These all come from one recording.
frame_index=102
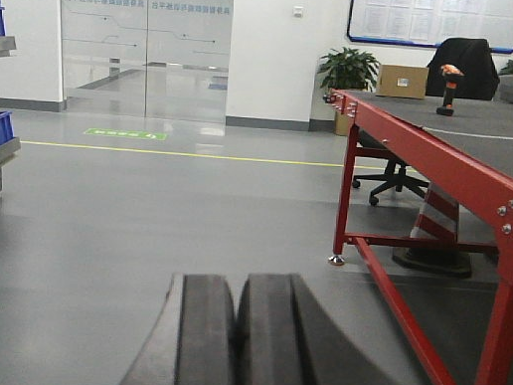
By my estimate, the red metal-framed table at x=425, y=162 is 4.7 feet from the camera.
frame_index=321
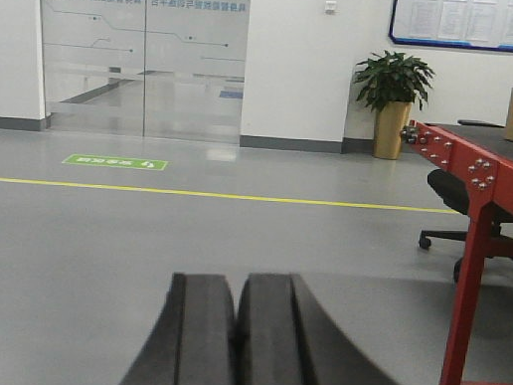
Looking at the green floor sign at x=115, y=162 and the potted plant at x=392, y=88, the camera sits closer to the green floor sign.
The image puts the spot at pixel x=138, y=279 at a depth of 6.8 feet.
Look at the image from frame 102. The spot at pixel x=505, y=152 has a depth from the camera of 4.3 feet.
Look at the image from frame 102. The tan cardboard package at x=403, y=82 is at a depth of 8.0 feet.
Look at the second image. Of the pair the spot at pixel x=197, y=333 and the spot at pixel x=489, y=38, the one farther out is the spot at pixel x=489, y=38.
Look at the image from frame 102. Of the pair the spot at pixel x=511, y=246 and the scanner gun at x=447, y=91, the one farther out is the scanner gun at x=447, y=91.
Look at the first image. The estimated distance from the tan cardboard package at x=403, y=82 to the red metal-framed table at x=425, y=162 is 3.8 feet.
